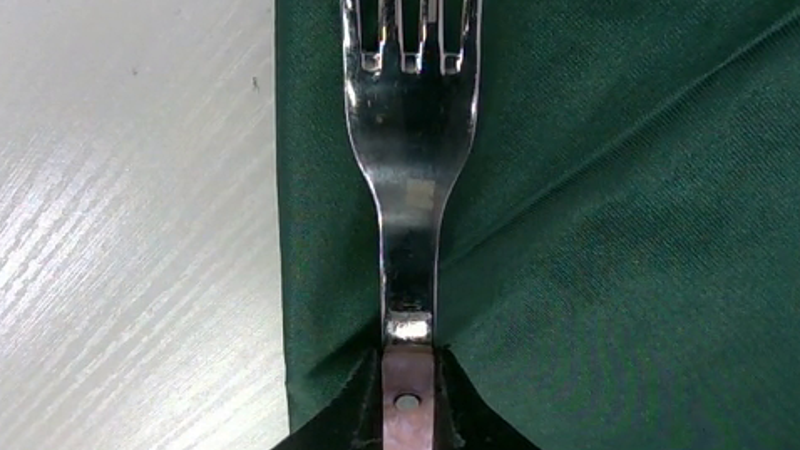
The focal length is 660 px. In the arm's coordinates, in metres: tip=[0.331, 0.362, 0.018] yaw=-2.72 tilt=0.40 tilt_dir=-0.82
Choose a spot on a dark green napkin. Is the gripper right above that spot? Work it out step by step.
Dark green napkin: at (697, 263)
Spot straight below the gripper: (409, 308)
Gap right in the image ≈ 0.061 m
Gap up in the image ≈ 0.019 m
Image right, in the arm's axes = (cos(yaw), sin(yaw)) = (cos(-2.72), sin(-2.72)) = (-0.912, -0.409)
Image up, in the arm's axes = (-sin(yaw), cos(yaw)) = (0.409, -0.912)
Move = gap right × image right + gap up × image up = 0.061 × (-0.912, -0.409) + 0.019 × (0.409, -0.912) = (-0.048, -0.042) m
Target = tip + move = (0.331, 0.362) + (-0.048, -0.042) = (0.283, 0.320) m
Length of the move = √((-0.048)² + (-0.042)²) = 0.064 m
Lined up (within 0.02 m)? 0.064 ≥ 0.02, so no
